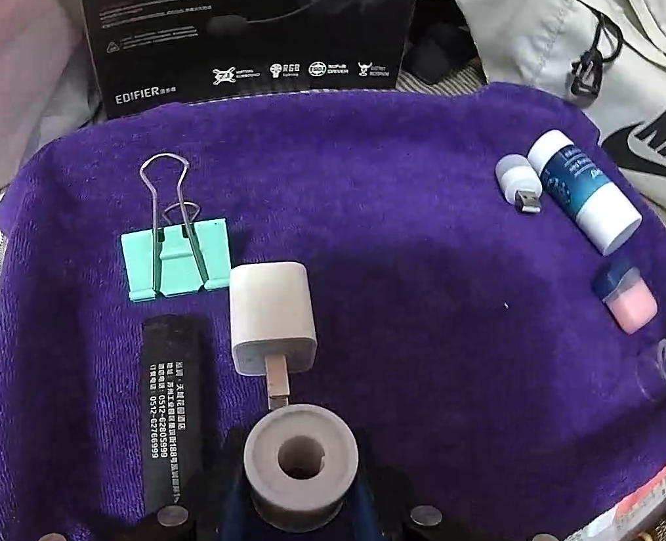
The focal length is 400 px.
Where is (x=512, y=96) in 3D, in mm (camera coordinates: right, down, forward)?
(124, -124, 240)

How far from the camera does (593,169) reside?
19.6cm

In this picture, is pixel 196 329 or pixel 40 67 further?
pixel 40 67

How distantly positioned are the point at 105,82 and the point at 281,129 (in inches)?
4.93

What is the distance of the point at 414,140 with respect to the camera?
0.706ft

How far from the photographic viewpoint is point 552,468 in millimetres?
124

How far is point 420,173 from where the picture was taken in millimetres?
212

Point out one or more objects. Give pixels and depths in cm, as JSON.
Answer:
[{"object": "white charger plug", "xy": [273, 321], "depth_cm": 11.7}, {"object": "purple towel", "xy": [369, 250], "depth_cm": 17.4}, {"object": "white tape roll", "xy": [299, 463], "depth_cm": 9.9}, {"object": "black stick", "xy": [170, 408], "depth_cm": 11.1}, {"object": "green binder clip", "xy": [174, 263], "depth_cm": 14.3}]

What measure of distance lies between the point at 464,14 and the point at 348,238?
0.828 ft

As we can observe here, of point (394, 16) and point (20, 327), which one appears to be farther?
point (394, 16)

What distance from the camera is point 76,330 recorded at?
0.128m

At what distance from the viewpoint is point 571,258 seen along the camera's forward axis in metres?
0.195

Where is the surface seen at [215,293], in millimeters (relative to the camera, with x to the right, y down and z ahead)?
(-45, 8, 150)

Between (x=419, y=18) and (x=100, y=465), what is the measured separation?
0.403 m

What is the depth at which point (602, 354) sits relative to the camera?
159 mm

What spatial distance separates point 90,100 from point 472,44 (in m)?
0.312

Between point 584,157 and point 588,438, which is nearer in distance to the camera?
point 588,438

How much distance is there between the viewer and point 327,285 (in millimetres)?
159
